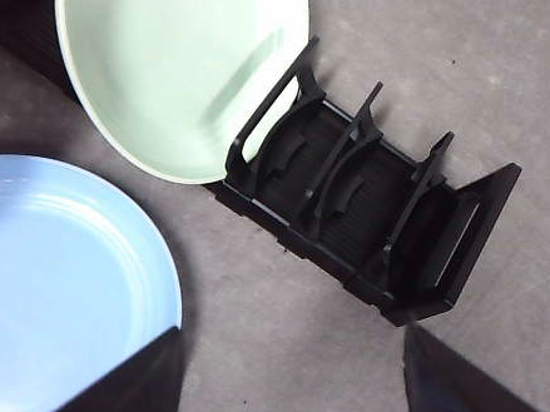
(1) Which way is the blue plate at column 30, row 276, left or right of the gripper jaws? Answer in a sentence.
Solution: To center on the blue plate at column 30, row 276, the arm must translate left.
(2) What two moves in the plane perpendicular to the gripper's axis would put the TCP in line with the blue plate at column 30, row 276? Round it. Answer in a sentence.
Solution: Aligning the claw with the blue plate at column 30, row 276 in the gripper frame takes 16 cm to the left and 9 cm down.
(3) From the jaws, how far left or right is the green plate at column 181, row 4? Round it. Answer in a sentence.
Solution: Seen from the wrist camera, the green plate at column 181, row 4 is offset from the fingertips by 7 cm to the left.
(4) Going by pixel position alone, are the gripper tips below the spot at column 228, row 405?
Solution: No.
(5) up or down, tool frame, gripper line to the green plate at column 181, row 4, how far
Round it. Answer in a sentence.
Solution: In the gripper frame, the vertical correction needed to align with the green plate at column 181, row 4 is 6 cm up.
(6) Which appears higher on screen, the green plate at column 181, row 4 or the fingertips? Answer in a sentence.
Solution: In the photo, the green plate at column 181, row 4 appears higher than the fingertips.
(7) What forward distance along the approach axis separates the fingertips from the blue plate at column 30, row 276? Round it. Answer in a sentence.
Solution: Depth-wise, along the approach, the blue plate at column 30, row 276 lies in front of the fingers by 21 cm.
